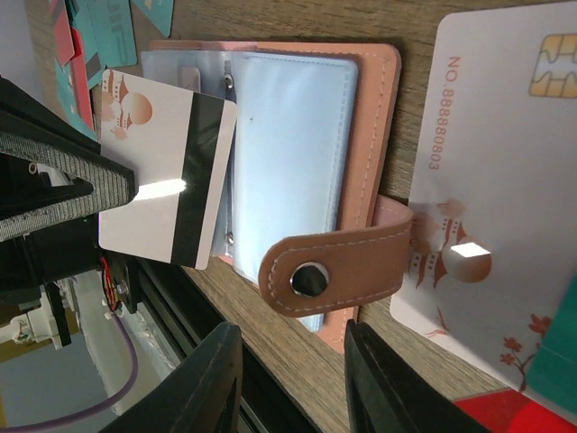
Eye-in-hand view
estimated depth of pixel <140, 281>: 334 millimeters
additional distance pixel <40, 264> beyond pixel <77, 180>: 175 millimeters
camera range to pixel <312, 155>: 114 millimeters
